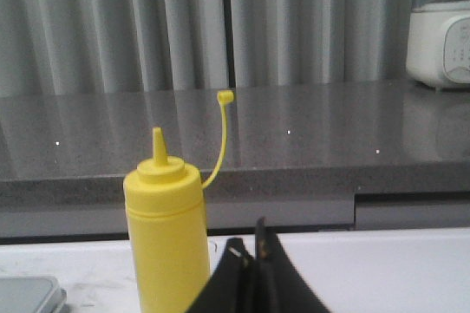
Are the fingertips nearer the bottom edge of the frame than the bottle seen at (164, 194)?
Yes.
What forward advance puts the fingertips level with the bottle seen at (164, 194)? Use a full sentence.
Along where the gripper points, the separation between its tips and the bottle seen at (164, 194) is 7.4 in.
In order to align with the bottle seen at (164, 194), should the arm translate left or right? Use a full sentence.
To line up with the bottle seen at (164, 194), the gripper must shift left.
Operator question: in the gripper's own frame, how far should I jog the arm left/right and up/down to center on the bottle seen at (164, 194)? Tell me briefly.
You'd move 2.6 in to the left and 2.8 in down.
